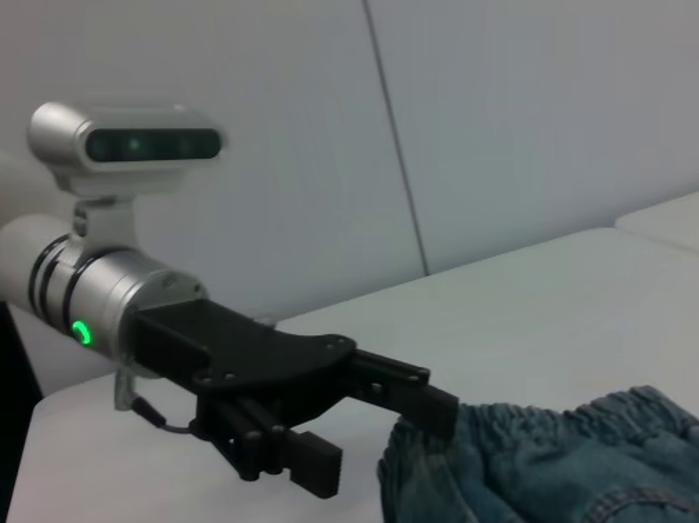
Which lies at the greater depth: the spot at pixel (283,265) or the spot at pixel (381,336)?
The spot at pixel (283,265).
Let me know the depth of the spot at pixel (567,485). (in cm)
About 37.8 centimeters.
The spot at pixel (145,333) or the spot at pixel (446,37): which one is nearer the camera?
The spot at pixel (145,333).
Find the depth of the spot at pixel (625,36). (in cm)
About 84.7 centimeters.
